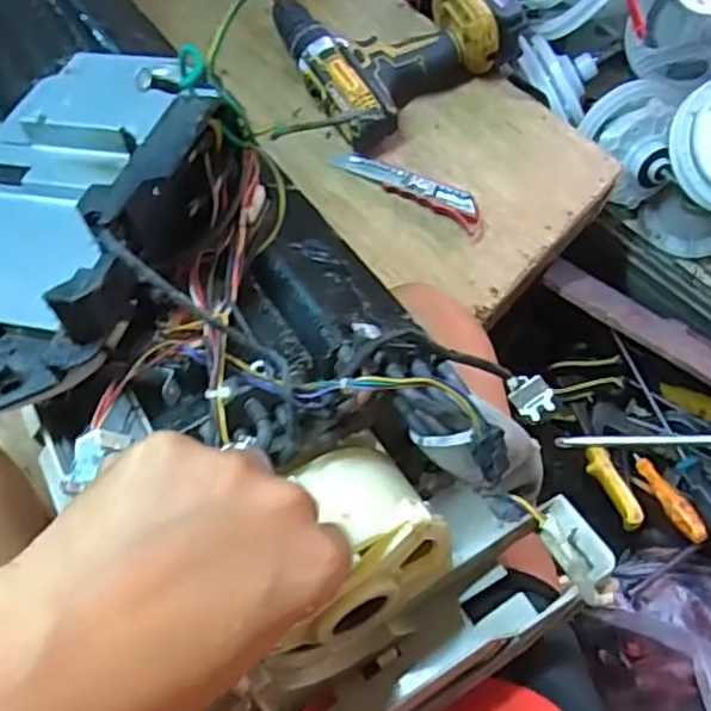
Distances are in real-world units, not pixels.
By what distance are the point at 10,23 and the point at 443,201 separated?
393 millimetres

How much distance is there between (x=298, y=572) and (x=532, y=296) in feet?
2.341

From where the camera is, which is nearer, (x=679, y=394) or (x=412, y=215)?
(x=412, y=215)

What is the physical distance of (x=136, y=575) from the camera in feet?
0.631

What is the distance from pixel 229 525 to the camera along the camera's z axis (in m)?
0.205

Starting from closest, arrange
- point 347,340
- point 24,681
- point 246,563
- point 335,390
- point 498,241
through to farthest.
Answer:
point 24,681 → point 246,563 → point 335,390 → point 347,340 → point 498,241

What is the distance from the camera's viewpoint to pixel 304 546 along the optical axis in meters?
0.210

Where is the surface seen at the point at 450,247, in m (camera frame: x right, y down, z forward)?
(0.093, -0.106, 0.696)

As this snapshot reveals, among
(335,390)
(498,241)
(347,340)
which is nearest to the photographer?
(335,390)

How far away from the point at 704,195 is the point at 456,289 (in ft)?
0.931

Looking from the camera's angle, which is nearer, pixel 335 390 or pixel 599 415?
pixel 335 390

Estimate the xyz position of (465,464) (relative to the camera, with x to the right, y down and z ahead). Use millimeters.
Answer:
(53, 52, 337)

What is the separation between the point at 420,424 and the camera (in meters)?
0.334

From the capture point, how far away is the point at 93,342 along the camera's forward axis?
27.5 centimetres

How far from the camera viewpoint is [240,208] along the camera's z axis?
323 mm

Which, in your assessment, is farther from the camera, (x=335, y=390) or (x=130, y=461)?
(x=335, y=390)

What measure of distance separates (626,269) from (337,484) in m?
0.659

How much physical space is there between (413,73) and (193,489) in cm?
60.2

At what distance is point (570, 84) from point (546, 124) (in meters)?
0.098

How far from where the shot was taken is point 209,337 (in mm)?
292

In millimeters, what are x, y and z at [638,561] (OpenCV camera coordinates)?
(337, 245, 843)

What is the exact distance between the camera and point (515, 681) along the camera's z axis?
378 mm

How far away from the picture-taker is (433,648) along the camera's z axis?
385 mm
